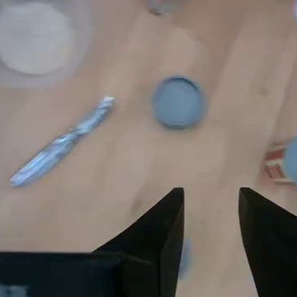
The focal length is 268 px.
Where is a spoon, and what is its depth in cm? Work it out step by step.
Pixel: (64, 153)
Edge pixels: (16, 186), (113, 97)
Span in pixels = sqrt((113 - 16)^2 + (186 - 97)^2) = 132 px
True span: about 16.3 cm
Distance from the camera = focal length * true span / span in pixels = 268 * 16.3 / 132 = 33.1 cm
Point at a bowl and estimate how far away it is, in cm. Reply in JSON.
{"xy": [31, 37], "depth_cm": 34.1}
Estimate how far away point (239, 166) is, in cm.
36.3
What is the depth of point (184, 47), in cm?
37.4
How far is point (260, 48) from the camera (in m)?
0.39
